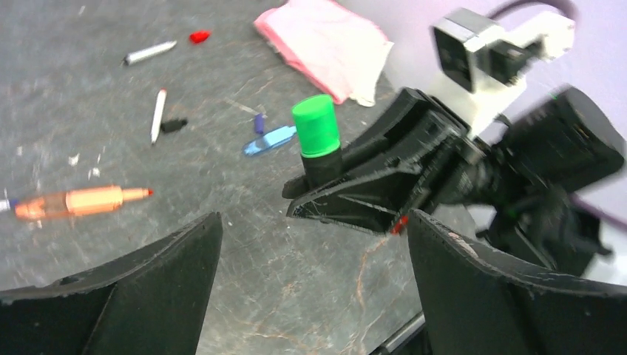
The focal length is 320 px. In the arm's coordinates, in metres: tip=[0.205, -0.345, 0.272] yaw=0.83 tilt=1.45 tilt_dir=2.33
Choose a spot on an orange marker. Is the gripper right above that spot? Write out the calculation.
Orange marker: at (79, 203)
Spot straight below the gripper: (202, 306)
Gap right in the picture ≈ -0.141 m
Gap up in the picture ≈ 0.086 m
Picture right, in the arm's axes = (cos(yaw), sin(yaw)) = (cos(0.83), sin(0.83)) = (0.675, 0.738)
Picture up, in the arm's axes = (-sin(yaw), cos(yaw)) = (-0.738, 0.675)
Move = gap right × picture right + gap up × picture up = -0.141 × (0.675, 0.738) + 0.086 × (-0.738, 0.675) = (-0.159, -0.046) m
Target = tip + move = (0.205, -0.345) + (-0.159, -0.046) = (0.046, -0.391) m
Distance to move = √((-0.159)² + (-0.046)²) = 0.166 m
Lined up (within 0.02 m)? 0.166 ≥ 0.02, so no
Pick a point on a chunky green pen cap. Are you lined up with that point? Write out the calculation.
Chunky green pen cap: at (314, 110)
Spot straight below the gripper: (202, 306)
Gap right in the picture ≈ 0.002 m
Gap up in the picture ≈ 0.071 m
Picture right, in the arm's axes = (cos(yaw), sin(yaw)) = (cos(0.83), sin(0.83)) = (0.675, 0.738)
Picture up, in the arm's axes = (-sin(yaw), cos(yaw)) = (-0.738, 0.675)
Move = gap right × picture right + gap up × picture up = 0.002 × (0.675, 0.738) + 0.071 × (-0.738, 0.675) = (-0.051, 0.049) m
Target = tip + move = (0.205, -0.345) + (-0.051, 0.049) = (0.154, -0.296) m
Distance to move = √((-0.051)² + 0.049²) = 0.071 m
Lined up (within 0.02 m)? 0.071 ≥ 0.02, so no
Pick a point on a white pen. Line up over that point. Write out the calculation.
White pen: at (162, 94)
Spot straight below the gripper: (202, 306)
Gap right in the picture ≈ -0.100 m
Gap up in the picture ≈ 0.256 m
Picture right, in the arm's axes = (cos(yaw), sin(yaw)) = (cos(0.83), sin(0.83)) = (0.675, 0.738)
Picture up, in the arm's axes = (-sin(yaw), cos(yaw)) = (-0.738, 0.675)
Move = gap right × picture right + gap up × picture up = -0.100 × (0.675, 0.738) + 0.256 × (-0.738, 0.675) = (-0.256, 0.099) m
Target = tip + move = (0.205, -0.345) + (-0.256, 0.099) = (-0.051, -0.246) m
Distance to move = √((-0.256)² + 0.099²) = 0.274 m
Already lined up (within 0.02 m)? 0.274 ≥ 0.02, so no
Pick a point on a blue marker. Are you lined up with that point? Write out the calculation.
Blue marker: at (275, 138)
Spot straight below the gripper: (202, 306)
Gap right in the picture ≈ 0.061 m
Gap up in the picture ≈ 0.237 m
Picture right, in the arm's axes = (cos(yaw), sin(yaw)) = (cos(0.83), sin(0.83)) = (0.675, 0.738)
Picture up, in the arm's axes = (-sin(yaw), cos(yaw)) = (-0.738, 0.675)
Move = gap right × picture right + gap up × picture up = 0.061 × (0.675, 0.738) + 0.237 × (-0.738, 0.675) = (-0.134, 0.205) m
Target = tip + move = (0.205, -0.345) + (-0.134, 0.205) = (0.071, -0.140) m
Distance to move = √((-0.134)² + 0.205²) = 0.245 m
Lined up (within 0.02 m)? 0.245 ≥ 0.02, so no
